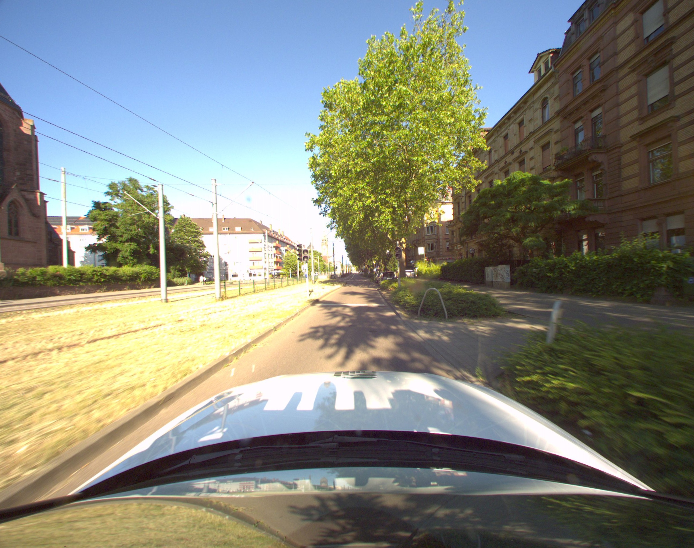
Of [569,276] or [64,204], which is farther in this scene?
[64,204]

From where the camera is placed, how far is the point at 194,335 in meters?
6.16

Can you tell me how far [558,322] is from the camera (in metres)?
3.60

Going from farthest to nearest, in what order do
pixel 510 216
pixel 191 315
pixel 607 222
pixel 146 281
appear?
pixel 146 281, pixel 607 222, pixel 510 216, pixel 191 315

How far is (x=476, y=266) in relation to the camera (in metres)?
19.9

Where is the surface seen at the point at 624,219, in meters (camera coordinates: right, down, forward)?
(15.91, -3.06, 15.15)

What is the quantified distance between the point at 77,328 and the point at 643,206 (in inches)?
1006

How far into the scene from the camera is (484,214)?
15.8 meters

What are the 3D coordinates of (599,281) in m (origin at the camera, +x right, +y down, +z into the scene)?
(9.82, 0.35, 10.32)

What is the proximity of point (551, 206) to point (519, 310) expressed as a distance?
24.9ft

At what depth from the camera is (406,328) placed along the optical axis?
6.93 metres

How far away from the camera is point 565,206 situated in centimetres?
1391

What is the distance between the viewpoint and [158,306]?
12906 millimetres

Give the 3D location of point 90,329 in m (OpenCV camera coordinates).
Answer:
(-7.61, 1.65, 7.56)

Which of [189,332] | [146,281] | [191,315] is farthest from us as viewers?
[146,281]

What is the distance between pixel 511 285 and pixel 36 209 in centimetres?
4847

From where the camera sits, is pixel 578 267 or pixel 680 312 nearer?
pixel 680 312

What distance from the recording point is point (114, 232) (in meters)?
39.0

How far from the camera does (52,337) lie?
6.68m

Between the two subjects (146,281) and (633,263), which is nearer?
(633,263)

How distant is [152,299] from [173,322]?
1257 cm

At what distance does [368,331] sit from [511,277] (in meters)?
13.8

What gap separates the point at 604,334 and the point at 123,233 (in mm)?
51667
